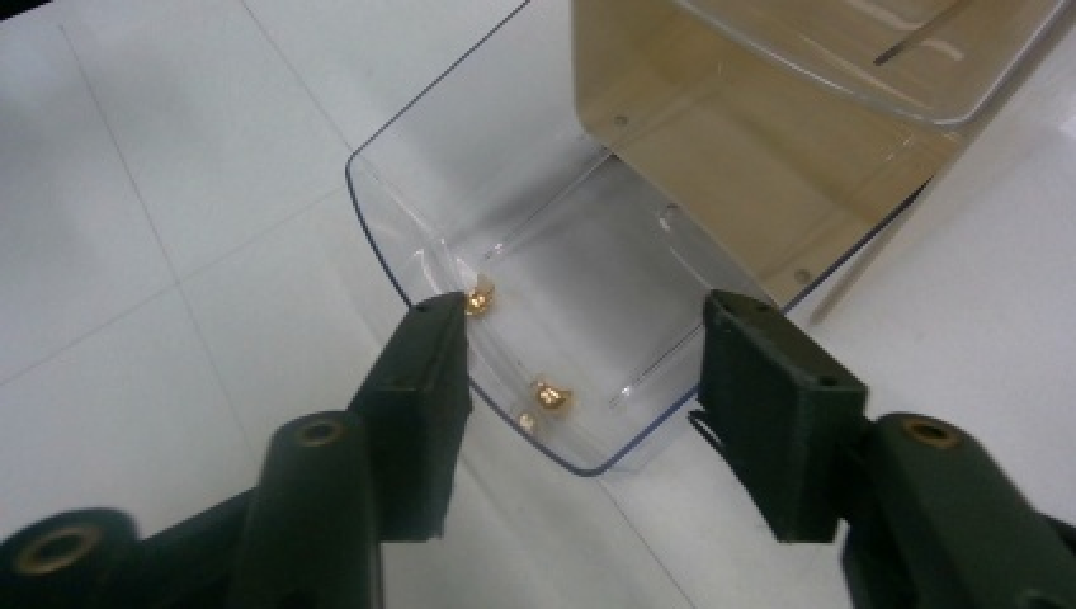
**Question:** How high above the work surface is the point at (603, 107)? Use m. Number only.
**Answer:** 0.020

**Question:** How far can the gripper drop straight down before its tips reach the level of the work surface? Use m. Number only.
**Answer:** 0.081

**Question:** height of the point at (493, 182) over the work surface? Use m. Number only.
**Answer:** 0.000

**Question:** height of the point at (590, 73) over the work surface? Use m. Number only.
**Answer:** 0.034

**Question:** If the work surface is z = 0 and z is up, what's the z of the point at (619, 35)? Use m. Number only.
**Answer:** 0.044

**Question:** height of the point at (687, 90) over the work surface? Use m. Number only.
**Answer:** 0.018

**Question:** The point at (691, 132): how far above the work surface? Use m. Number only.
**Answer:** 0.017

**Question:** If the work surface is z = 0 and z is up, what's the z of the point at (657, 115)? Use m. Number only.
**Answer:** 0.017

